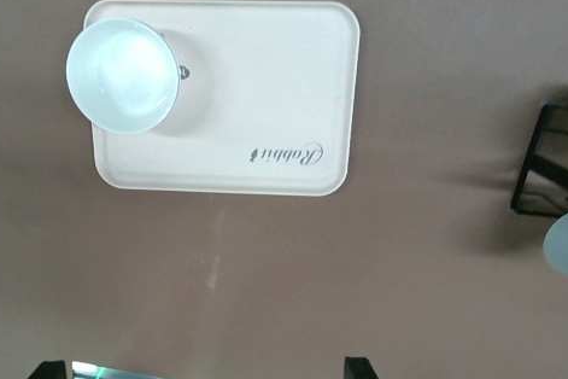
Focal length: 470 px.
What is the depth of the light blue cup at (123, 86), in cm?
49.0
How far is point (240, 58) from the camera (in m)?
0.530
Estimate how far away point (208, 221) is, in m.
0.599
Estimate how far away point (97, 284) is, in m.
0.641
